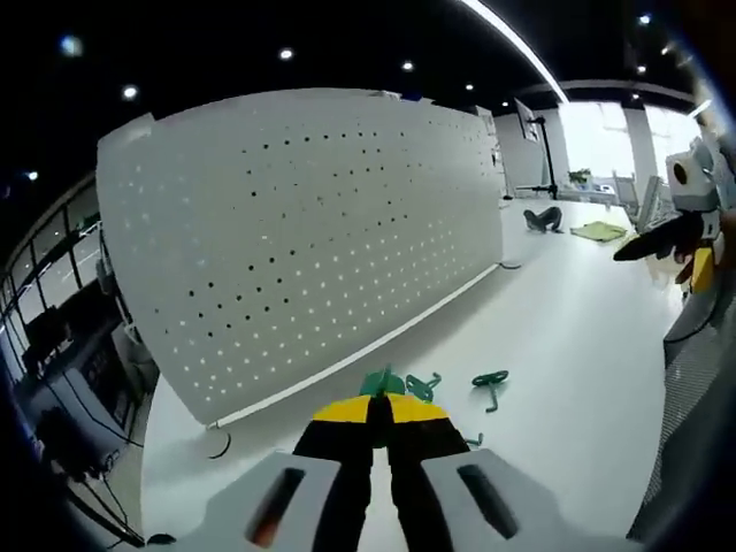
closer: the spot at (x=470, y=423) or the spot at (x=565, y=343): spot at (x=470, y=423)
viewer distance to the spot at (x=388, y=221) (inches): 13
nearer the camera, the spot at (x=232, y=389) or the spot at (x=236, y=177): spot at (x=236, y=177)
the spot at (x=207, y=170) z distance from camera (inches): 8
